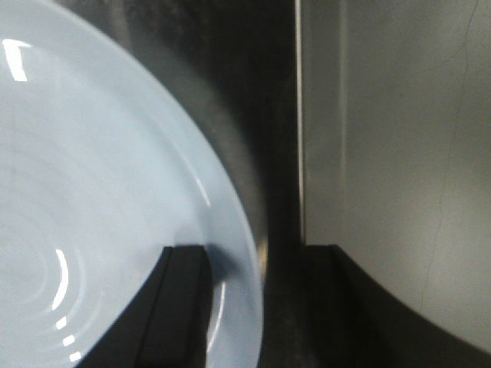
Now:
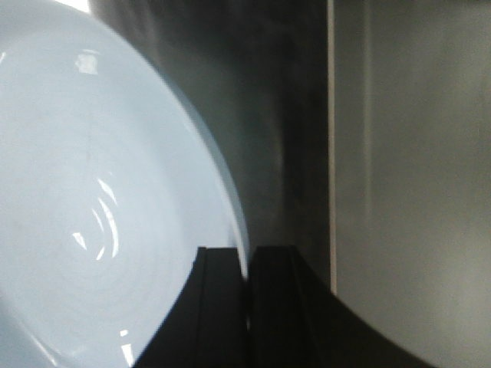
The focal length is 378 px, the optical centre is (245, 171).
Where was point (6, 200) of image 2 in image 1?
out of view
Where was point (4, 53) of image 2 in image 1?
out of view
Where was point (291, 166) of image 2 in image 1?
[227, 74]
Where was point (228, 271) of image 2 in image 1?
on the gripper
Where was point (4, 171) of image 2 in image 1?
out of view
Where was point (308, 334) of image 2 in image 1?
on the gripper
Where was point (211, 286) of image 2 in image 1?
on the gripper
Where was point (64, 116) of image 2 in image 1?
out of view
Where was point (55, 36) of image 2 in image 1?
out of view
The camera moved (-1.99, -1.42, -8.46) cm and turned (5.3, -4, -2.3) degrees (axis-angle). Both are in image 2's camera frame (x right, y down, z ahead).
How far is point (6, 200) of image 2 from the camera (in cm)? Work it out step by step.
Match in image 1: out of view, so can't triangulate
Estimated depth ≈ 17.0 cm
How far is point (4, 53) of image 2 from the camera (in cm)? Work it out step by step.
Match in image 1: out of view, so can't triangulate
Estimated depth ≈ 14.7 cm
